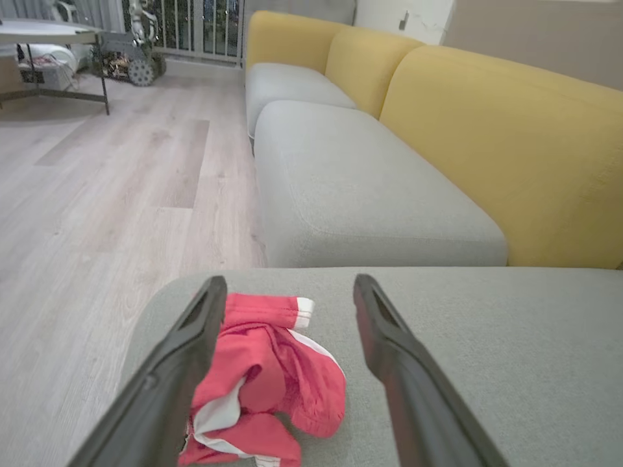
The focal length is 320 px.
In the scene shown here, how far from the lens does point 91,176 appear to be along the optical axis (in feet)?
4.490

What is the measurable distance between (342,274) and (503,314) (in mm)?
259

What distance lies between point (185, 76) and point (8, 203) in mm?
2601

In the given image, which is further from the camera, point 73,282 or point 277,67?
point 277,67

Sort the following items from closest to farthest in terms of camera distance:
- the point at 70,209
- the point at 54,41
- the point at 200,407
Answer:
the point at 200,407 → the point at 70,209 → the point at 54,41

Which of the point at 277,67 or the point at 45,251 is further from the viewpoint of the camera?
the point at 277,67

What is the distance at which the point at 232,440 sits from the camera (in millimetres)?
277

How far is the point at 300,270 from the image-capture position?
56.9 centimetres

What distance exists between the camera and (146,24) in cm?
263.9

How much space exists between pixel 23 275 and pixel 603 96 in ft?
5.202

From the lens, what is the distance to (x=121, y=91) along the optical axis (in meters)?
2.468

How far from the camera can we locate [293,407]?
0.298 meters

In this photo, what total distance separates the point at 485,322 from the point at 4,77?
262.6cm

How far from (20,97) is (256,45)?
1650 mm

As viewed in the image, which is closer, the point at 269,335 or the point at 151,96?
the point at 269,335

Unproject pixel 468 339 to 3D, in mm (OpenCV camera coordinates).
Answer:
(220, 150, 472)

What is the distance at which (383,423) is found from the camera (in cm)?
34.7

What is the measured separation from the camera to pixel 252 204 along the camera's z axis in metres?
1.399

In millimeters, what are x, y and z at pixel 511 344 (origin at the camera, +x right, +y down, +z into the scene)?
(285, 159, 480)

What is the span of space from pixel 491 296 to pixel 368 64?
5.285ft

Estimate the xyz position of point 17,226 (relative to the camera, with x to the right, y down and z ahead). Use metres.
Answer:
(-1.011, -0.023, 1.023)

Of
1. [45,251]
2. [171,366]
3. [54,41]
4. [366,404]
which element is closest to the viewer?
[171,366]

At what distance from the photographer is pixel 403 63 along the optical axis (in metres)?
1.564
